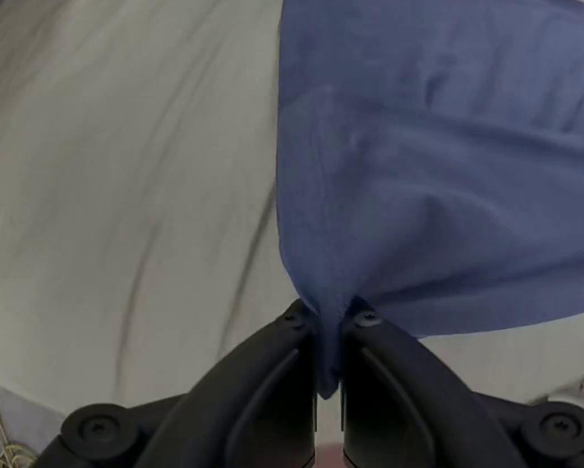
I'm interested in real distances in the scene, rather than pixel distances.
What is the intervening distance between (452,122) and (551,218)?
0.092 m

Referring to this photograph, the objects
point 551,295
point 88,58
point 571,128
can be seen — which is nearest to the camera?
point 551,295

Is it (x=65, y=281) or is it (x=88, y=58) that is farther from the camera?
(x=88, y=58)

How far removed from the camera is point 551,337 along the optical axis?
0.143m

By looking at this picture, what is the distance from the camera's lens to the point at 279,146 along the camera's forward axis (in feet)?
0.586

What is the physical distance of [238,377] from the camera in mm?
73

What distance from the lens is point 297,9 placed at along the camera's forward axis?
0.694 ft

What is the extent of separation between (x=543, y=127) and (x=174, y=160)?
0.258 m

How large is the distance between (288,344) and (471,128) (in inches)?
6.95

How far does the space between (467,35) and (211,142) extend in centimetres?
22.1

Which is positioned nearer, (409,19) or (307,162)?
(307,162)

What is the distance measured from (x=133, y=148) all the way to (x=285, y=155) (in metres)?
0.097

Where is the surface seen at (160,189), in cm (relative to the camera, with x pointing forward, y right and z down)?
(17.4, -7.6, -2.3)

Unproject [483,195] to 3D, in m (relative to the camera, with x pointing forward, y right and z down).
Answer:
(0.164, 0.112, -0.019)

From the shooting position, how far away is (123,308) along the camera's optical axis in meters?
0.157

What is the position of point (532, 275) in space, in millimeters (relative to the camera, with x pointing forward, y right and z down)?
(149, 136, 31)

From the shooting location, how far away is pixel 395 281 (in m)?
0.152

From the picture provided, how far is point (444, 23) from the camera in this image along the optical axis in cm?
20.3

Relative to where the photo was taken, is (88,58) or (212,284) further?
(88,58)

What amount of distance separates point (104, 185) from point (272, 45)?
14.9cm

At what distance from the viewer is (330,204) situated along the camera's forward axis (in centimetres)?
16.6

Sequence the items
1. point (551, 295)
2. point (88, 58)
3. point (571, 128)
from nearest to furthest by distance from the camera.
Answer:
point (551, 295) → point (571, 128) → point (88, 58)

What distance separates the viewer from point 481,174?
0.169 metres
